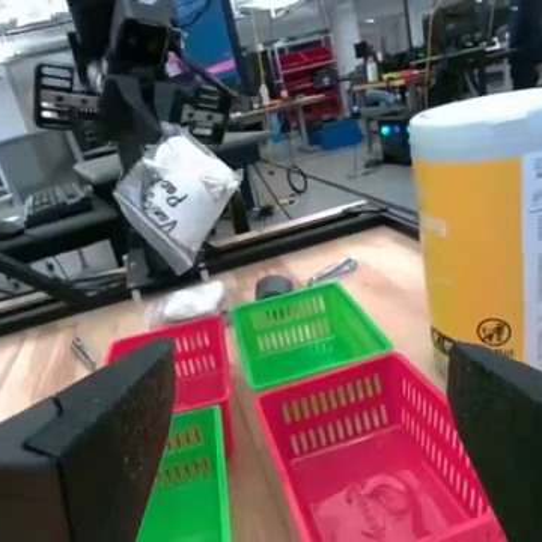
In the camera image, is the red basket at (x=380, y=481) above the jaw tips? No.
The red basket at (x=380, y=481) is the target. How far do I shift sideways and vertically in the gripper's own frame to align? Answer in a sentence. You'd move 6.6 cm to the right and 19.0 cm down.
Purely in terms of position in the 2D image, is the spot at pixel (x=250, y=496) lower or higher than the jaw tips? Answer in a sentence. The spot at pixel (x=250, y=496) is lower in the 2D image.
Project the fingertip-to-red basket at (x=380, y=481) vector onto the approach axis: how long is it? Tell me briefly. Something like 16.1 cm.
